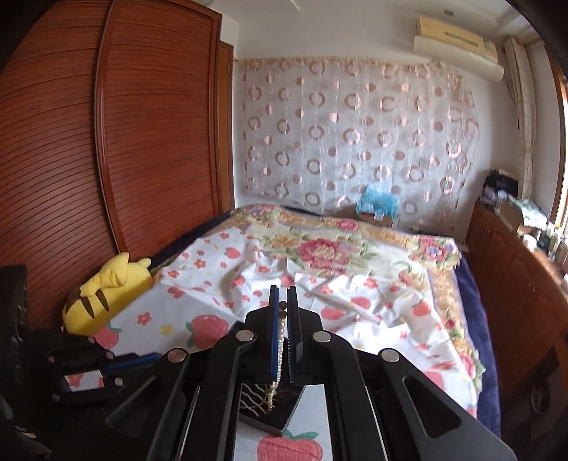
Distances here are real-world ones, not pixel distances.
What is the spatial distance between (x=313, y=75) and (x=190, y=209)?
155.8cm

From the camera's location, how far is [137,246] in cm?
83.8

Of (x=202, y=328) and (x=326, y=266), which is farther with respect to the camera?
(x=326, y=266)

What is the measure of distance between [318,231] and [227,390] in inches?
48.35

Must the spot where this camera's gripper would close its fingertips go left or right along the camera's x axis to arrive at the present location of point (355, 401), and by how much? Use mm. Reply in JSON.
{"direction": "right", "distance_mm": 19}

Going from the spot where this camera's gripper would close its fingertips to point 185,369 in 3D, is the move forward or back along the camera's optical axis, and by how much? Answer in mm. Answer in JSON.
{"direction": "back", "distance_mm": 69}

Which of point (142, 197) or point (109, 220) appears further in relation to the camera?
point (142, 197)

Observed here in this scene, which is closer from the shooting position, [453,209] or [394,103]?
[394,103]

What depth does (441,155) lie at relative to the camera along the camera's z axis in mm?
1392

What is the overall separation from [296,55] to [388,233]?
5.768ft

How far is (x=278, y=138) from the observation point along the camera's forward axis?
6.317 feet

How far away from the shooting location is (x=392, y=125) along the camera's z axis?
1.49 meters

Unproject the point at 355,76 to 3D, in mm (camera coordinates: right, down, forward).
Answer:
(619, -1382, 1406)

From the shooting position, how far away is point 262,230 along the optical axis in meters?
1.23

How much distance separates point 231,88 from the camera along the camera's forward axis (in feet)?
5.90

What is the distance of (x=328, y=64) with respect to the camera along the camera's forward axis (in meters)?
1.43

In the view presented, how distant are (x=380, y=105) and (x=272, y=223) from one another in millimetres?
1360

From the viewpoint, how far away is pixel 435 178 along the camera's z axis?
1.50 meters

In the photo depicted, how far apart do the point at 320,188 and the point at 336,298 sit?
142.8cm

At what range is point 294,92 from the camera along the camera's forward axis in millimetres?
1662

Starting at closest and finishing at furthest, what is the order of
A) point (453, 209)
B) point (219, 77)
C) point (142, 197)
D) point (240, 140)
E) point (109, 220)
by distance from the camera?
point (109, 220) < point (142, 197) < point (219, 77) < point (453, 209) < point (240, 140)

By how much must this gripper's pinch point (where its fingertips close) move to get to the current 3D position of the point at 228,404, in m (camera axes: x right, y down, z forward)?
(-0.016, 0.010, -0.083)

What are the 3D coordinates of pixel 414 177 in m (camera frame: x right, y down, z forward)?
(1.142, -0.534, 1.608)

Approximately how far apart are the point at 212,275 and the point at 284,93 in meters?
1.75

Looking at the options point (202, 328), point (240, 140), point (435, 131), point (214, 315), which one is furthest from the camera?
point (240, 140)

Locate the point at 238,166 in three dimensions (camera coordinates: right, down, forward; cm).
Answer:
(-48.1, -77.2, 221.9)

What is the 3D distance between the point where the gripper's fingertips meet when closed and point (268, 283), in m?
0.71
